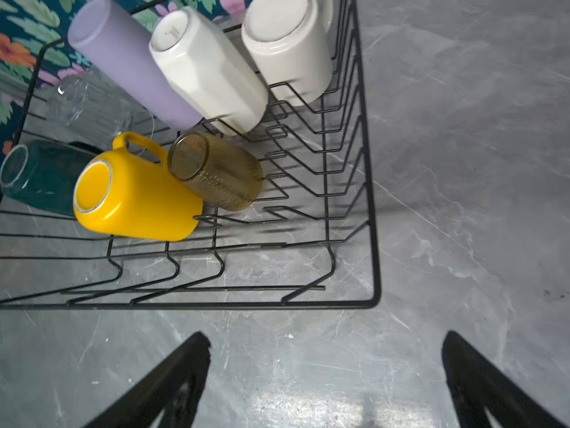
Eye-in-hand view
**Question:** Suppose someone mistakenly exchanged the positions of the dark green mug at (41,167) and the yellow mug at (132,201). Would the yellow mug at (132,201) end up on the right or left of the dark green mug at (41,167) from this camera's view?
**Answer:** left

**Question:** Would a block dropped immediately to the image-right of the yellow mug at (132,201) crowd the space between the yellow mug at (132,201) and the dark green mug at (41,167)?
**Answer:** no

